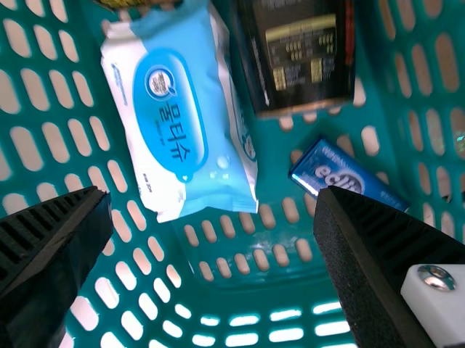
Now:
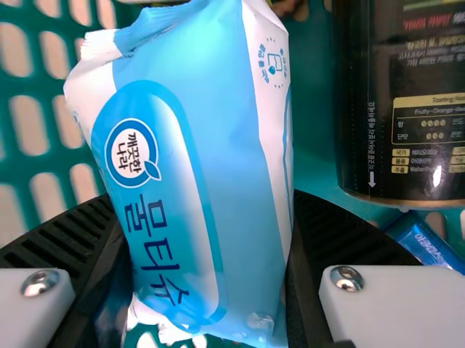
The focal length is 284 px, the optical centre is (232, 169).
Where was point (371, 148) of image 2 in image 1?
[261, 76]
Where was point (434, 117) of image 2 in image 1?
[293, 42]
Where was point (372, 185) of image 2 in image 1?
[267, 103]
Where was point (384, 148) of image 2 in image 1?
[268, 73]
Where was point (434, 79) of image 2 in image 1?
[287, 16]
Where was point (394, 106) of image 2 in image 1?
[267, 40]
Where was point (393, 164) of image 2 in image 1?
[276, 84]
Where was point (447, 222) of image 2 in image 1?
[352, 140]
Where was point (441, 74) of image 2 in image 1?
[290, 12]
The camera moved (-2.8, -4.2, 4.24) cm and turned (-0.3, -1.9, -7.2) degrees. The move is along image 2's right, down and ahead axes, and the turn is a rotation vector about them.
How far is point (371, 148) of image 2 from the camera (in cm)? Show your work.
In image 1: (261, 76)
Lens distortion: small
Without the rotation = (261, 76) rotated by (0.3, 1.9, 7.2) degrees = (282, 79)
Shift in x = 282 - 371 = -89 px
Pixels from centre = 282 - 232 = 50 px
Depth = (focal length × move right - pixels from centre × move ahead) / shift = (284 × (-2.8) - 50 × 4.24) / (-89) = (-795.2 - 212) / (-89) = -1007.2 / (-89) = 11.3 cm
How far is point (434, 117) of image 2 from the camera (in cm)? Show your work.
In image 1: (293, 42)
Lens distortion: small
Without the rotation = (293, 42) rotated by (0.3, 1.9, 7.2) degrees = (319, 48)
Shift in x = 319 - 434 = -115 px
Pixels from centre = 319 - 232 = 87 px
Depth = (focal length × move right - pixels from centre × move ahead) / shift = (284 × (-2.8) - 87 × 4.24) / (-115) = (-795.2 - 368.88) / (-115) = -1164.08 / (-115) = 10.1 cm
